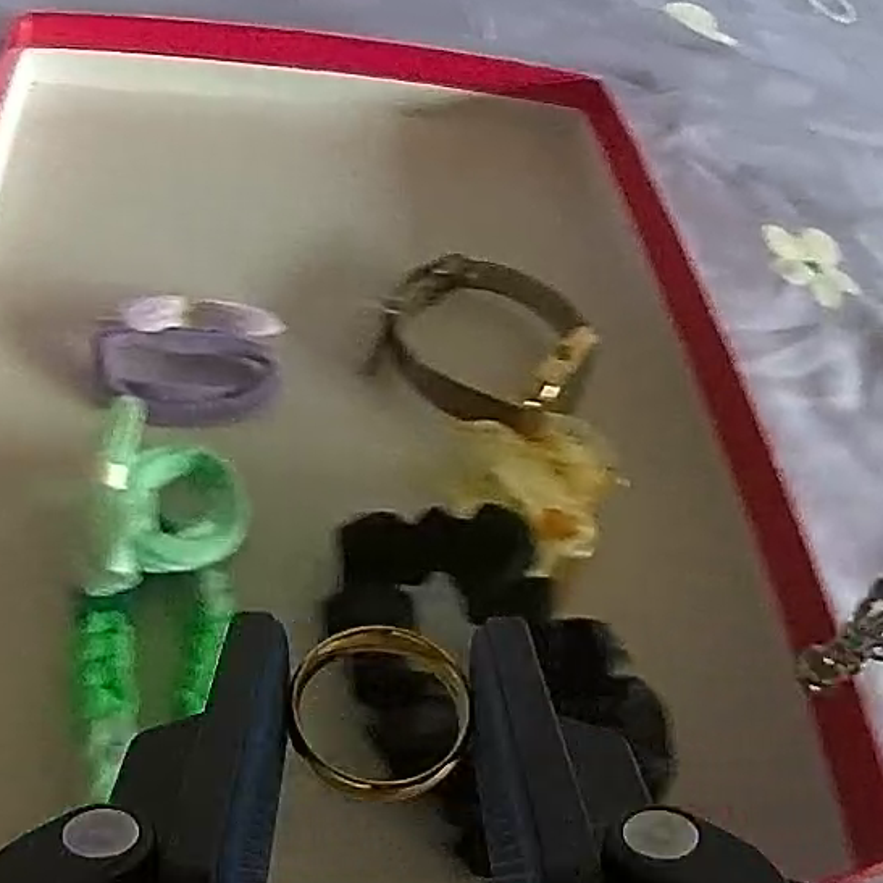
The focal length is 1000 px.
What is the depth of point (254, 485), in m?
0.237
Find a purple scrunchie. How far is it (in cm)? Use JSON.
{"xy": [192, 376], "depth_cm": 24.7}
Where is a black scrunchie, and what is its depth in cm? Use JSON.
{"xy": [488, 552], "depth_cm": 20.9}
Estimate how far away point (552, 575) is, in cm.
21.5
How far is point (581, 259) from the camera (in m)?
0.318
